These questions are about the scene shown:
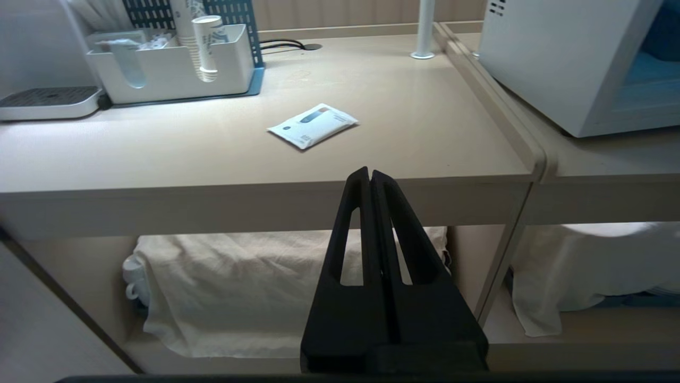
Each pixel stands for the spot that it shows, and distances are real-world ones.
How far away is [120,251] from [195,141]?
0.431 m

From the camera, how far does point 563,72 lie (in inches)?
20.06

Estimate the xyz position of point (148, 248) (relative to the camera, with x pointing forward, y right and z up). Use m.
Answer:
(0.816, -0.450, -0.119)

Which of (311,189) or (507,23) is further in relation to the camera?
(507,23)

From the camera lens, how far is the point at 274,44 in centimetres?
91.0

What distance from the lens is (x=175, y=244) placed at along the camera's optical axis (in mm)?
817

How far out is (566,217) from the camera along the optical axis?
523mm

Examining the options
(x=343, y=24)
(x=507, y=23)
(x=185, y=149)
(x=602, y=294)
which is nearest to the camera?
(x=185, y=149)

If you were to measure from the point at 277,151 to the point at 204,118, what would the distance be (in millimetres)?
195

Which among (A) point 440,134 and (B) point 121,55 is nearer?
(A) point 440,134

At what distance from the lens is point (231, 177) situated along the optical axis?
491 millimetres

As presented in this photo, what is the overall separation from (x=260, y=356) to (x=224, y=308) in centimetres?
13.9

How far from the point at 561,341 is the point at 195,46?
100.9 cm

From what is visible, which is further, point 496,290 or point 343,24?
point 343,24

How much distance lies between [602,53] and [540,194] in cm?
19.2

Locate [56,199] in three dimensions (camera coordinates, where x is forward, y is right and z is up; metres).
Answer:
(0.497, -0.406, -0.002)

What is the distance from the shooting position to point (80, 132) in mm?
619

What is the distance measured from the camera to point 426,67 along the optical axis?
77.5 cm

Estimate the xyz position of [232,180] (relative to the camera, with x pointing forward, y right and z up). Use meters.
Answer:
(0.484, -0.150, 0.024)

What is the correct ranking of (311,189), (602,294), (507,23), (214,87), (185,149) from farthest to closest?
(602,294) → (214,87) → (507,23) → (185,149) → (311,189)

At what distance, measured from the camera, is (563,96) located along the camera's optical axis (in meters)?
0.517

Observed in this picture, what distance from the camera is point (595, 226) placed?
2.345 feet

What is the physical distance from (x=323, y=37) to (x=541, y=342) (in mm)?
954
